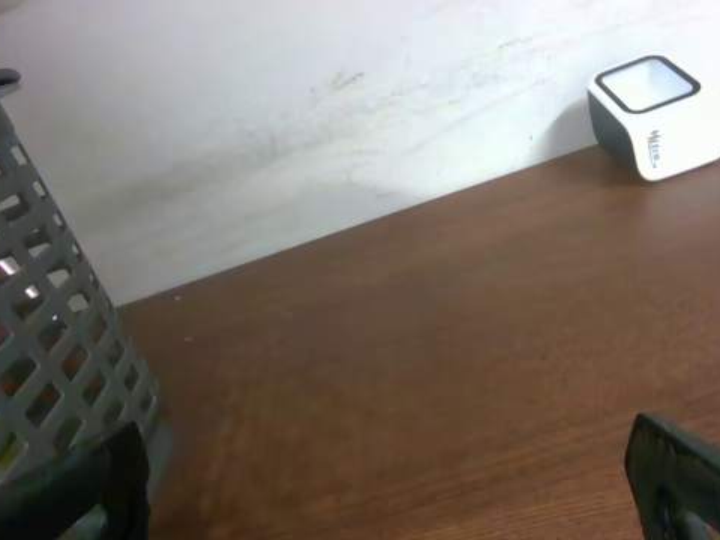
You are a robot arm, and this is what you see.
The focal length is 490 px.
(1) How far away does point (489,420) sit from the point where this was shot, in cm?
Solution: Depth: 30.1 centimeters.
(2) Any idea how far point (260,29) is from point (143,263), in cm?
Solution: About 35.1 centimeters apart.
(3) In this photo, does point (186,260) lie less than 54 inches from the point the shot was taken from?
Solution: Yep.
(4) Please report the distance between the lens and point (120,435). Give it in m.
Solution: Close to 0.090 meters.
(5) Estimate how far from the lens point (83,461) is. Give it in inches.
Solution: The depth is 3.1 inches.
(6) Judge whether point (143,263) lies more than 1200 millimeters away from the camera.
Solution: Nope.
